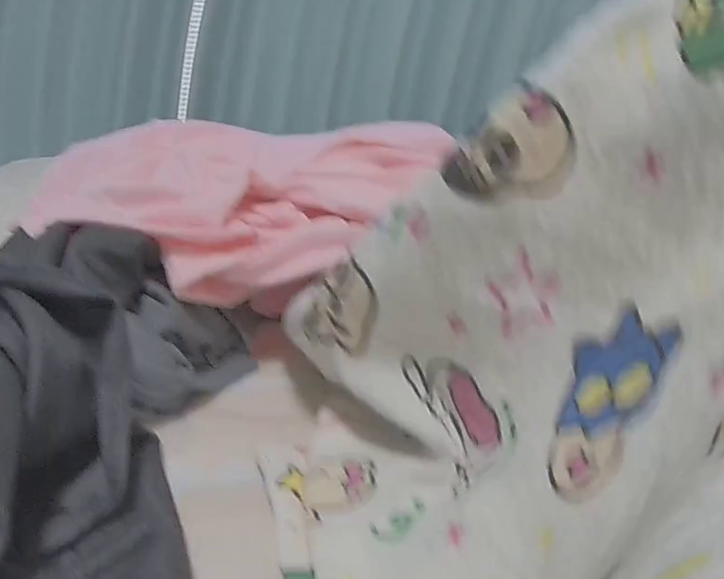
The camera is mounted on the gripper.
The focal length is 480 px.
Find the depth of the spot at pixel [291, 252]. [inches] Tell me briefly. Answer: Estimated at 10.9 in.
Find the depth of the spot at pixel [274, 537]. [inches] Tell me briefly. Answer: Estimated at 6.2 in.
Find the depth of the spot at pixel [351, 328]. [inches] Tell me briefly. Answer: Estimated at 7.4 in.
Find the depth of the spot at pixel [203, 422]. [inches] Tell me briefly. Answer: Estimated at 8.7 in.
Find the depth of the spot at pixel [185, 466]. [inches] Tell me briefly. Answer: Estimated at 7.5 in.
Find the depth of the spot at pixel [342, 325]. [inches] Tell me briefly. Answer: Estimated at 7.5 in.
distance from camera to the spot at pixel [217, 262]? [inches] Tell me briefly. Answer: 9.7 in.
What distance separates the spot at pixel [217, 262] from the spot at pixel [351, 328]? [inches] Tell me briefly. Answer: About 3.6 in, straight-line.
